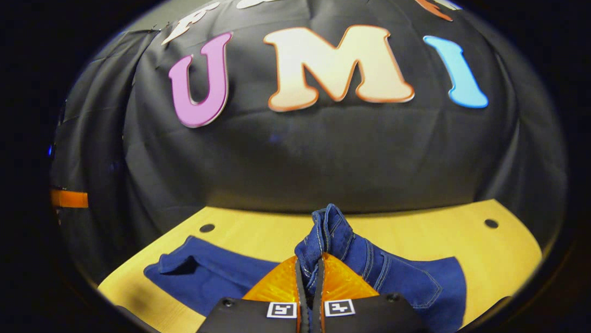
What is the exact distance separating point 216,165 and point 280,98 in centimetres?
41.0

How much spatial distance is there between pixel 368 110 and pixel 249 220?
2.111 ft

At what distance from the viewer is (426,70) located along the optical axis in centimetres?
29.4

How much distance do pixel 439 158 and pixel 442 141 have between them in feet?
0.197

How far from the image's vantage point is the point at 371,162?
0.442 metres

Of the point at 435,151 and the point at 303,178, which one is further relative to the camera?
the point at 303,178

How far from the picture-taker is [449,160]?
36.5 cm

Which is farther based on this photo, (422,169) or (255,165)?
(255,165)

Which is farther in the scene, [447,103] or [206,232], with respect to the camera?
[206,232]

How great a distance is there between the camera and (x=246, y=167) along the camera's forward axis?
595 mm

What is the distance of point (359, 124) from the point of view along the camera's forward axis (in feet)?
1.306

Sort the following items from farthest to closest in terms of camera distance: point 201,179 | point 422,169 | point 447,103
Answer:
point 201,179 > point 422,169 > point 447,103

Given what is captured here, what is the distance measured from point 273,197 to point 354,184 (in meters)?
0.309

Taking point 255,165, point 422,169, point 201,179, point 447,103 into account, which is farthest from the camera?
point 201,179

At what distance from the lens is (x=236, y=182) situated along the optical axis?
0.663m

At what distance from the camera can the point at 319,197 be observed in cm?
57.3

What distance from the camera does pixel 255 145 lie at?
531 millimetres

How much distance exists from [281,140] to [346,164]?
7.84 inches

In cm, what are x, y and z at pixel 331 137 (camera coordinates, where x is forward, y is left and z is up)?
(43.3, -9.2, 8.5)

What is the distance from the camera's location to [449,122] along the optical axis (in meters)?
0.320

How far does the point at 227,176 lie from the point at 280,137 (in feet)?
1.057

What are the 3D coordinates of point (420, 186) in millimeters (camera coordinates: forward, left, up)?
(444, -394, -66)

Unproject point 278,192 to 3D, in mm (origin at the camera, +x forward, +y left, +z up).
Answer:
(619, 62, -107)
